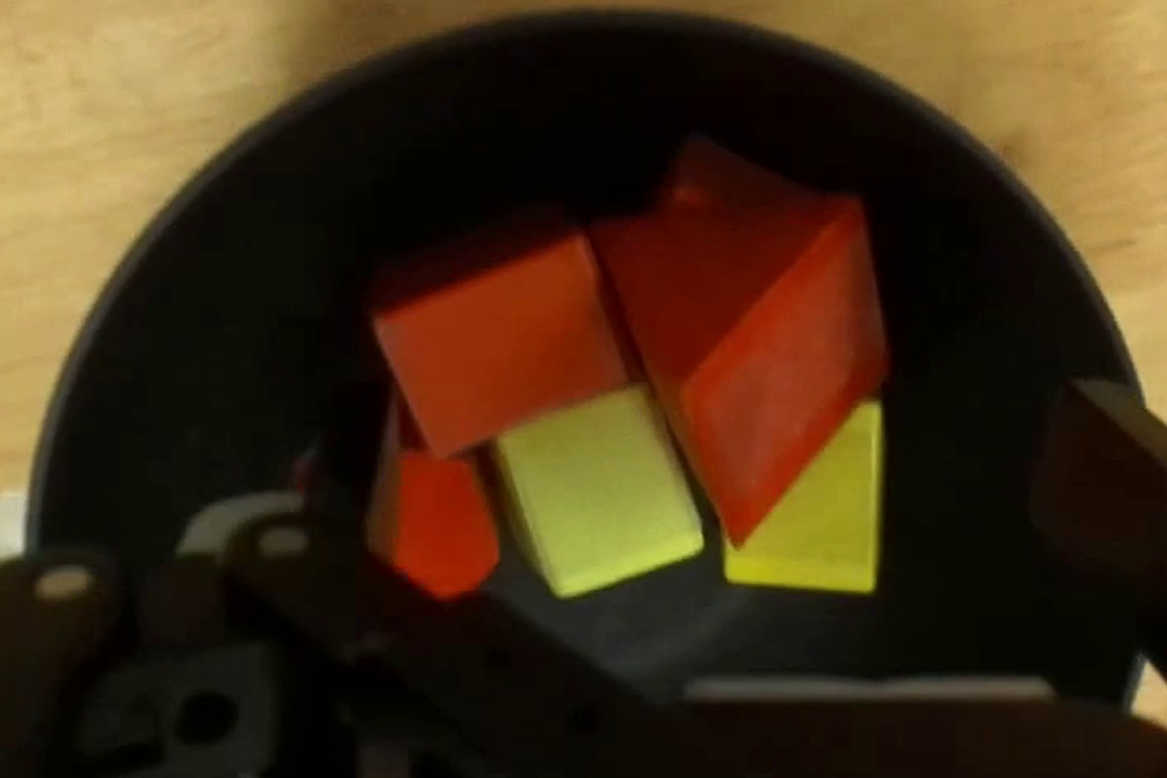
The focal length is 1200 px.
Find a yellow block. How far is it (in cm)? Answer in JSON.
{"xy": [602, 517], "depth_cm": 20.5}
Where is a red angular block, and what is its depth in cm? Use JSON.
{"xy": [493, 327], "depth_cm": 18.9}
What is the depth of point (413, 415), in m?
0.193
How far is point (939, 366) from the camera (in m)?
0.201
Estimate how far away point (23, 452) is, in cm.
24.0
